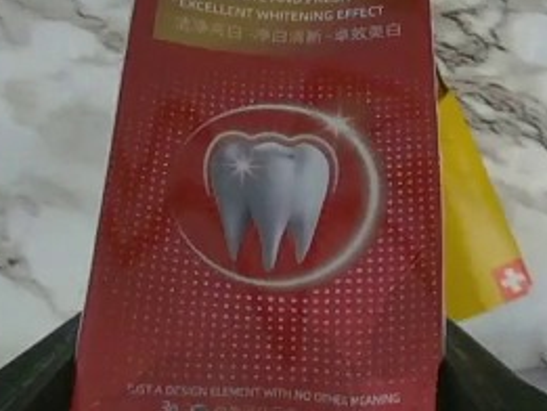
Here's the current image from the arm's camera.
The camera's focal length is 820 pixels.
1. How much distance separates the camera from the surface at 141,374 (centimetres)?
11.7 cm
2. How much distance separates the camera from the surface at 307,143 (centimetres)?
13.3 cm
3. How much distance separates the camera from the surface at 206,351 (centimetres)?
11.8 cm
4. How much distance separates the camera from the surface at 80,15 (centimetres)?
28.1 cm
